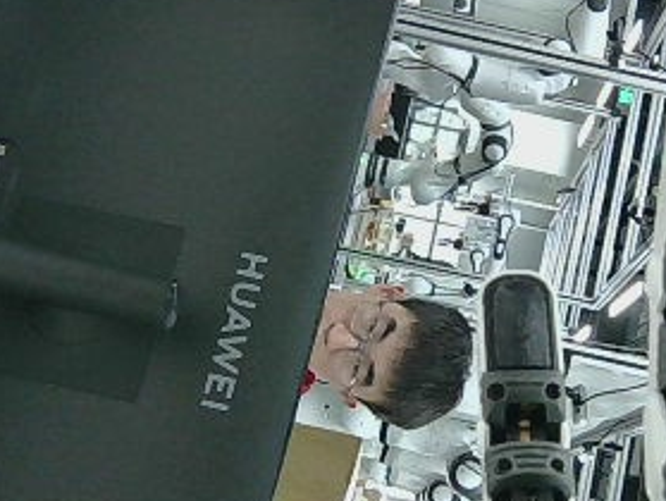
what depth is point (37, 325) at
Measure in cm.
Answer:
About 75.6 centimeters
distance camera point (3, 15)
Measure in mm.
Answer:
About 837 millimeters
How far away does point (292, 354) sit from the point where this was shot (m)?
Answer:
About 0.727 meters
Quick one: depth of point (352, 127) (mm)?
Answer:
About 769 millimeters
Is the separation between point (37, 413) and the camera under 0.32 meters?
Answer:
No
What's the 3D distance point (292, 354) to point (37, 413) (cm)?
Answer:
About 17.0 centimeters
